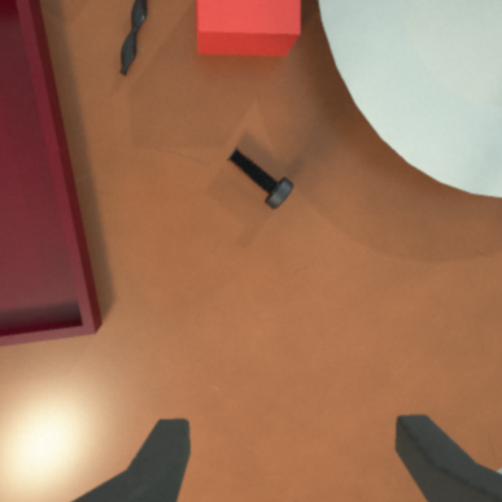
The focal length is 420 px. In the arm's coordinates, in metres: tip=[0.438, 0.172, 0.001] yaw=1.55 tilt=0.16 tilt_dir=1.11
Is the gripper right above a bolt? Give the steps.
Bolt: pixel (263, 179)
Where the gripper would land: (249, 332)
Gap right in the picture ≈ 0.006 m
Gap up in the picture ≈ 0.077 m
Picture right, in the arm's axes = (cos(yaw), sin(yaw)) = (cos(1.55), sin(1.55)) = (0.021, 1.000)
Picture up, in the arm's axes = (-sin(yaw), cos(yaw)) = (-1.000, 0.021)
Move = gap right * picture right + gap up * picture up = 0.006 * (0.021, 1.000) + 0.077 * (-1.000, 0.021) = (-0.077, 0.008) m
Goal = tip + move = (0.438, 0.172) + (-0.077, 0.008) = (0.361, 0.180) m
Length of the move = sqrt((-0.077)^2 + 0.008^2) = 0.077 m
Lined up (within 0.02 m)? 0.077 >= 0.02, so no
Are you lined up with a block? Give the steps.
Block: pixel (247, 9)
Where the gripper would land: (249, 332)
Gap right in the picture ≈ -0.002 m
Gap up in the picture ≈ 0.139 m
Picture right, in the arm's axes = (cos(yaw), sin(yaw)) = (cos(1.55), sin(1.55)) = (0.021, 1.000)
Picture up, in the arm's axes = (-sin(yaw), cos(yaw)) = (-1.000, 0.021)
Move = gap right * picture right + gap up * picture up = -0.002 * (0.021, 1.000) + 0.139 * (-1.000, 0.021) = (-0.139, 0.001) m
Goal = tip + move = (0.438, 0.172) + (-0.139, 0.001) = (0.299, 0.173) m
Length of the move = sqrt((-0.139)^2 + 0.001^2) = 0.139 m
Lined up (within 0.02 m)? 0.139 >= 0.02, so no
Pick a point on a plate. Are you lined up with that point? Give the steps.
Plate: pixel (479, 52)
Where the gripper would land: (249, 332)
Gap right in the picture ≈ 0.112 m
Gap up in the picture ≈ 0.133 m
Picture right, in the arm's axes = (cos(yaw), sin(yaw)) = (cos(1.55), sin(1.55)) = (0.021, 1.000)
Picture up, in the arm's axes = (-sin(yaw), cos(yaw)) = (-1.000, 0.021)
Move = gap right * picture right + gap up * picture up = 0.112 * (0.021, 1.000) + 0.133 * (-1.000, 0.021) = (-0.131, 0.115) m
Goal = tip + move = (0.438, 0.172) + (-0.131, 0.115) = (0.307, 0.287) m
Length of the move = sqrt((-0.131)^2 + 0.115^2) = 0.174 m
Lined up (within 0.02 m)? 0.174 >= 0.02, so no
